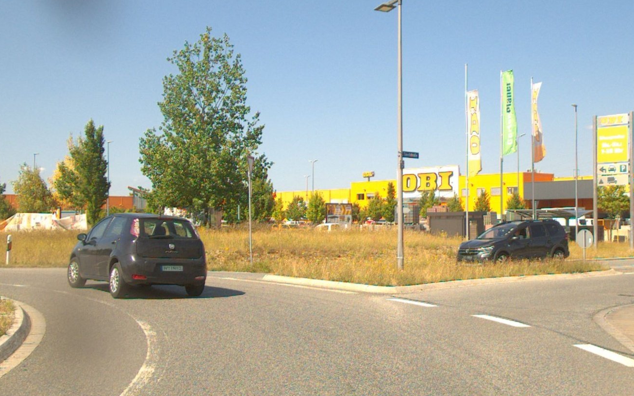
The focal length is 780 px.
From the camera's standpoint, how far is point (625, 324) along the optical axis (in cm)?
1090

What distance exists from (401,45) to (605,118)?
2624 centimetres

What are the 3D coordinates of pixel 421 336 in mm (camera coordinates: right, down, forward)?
(1277, 1611, 9507)

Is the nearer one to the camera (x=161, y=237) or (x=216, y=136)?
(x=161, y=237)

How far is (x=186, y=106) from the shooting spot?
4208 centimetres

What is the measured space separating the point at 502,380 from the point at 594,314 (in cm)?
576

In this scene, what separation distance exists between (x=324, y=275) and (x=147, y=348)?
10.3 metres

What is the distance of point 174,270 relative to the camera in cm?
1391

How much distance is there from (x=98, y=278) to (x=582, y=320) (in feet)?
29.6

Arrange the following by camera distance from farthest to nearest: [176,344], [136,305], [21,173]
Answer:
[21,173], [136,305], [176,344]

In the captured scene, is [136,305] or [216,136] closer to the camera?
[136,305]

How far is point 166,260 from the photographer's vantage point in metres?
13.8

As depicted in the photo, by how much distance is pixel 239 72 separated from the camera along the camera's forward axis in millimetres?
43299

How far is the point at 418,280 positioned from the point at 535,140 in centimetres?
2990

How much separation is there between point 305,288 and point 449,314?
5.40 meters

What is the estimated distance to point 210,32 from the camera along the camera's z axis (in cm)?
4223

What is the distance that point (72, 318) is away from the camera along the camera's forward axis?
1121cm

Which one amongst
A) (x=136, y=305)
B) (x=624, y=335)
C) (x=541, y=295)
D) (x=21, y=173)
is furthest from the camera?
(x=21, y=173)

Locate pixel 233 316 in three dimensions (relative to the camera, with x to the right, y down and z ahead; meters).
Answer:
(-1.21, 1.64, 11.52)

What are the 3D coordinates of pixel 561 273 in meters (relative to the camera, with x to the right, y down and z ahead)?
(7.12, 2.10, 22.43)

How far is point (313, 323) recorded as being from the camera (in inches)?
424

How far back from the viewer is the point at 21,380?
23.1ft

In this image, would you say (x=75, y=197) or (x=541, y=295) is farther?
(x=75, y=197)
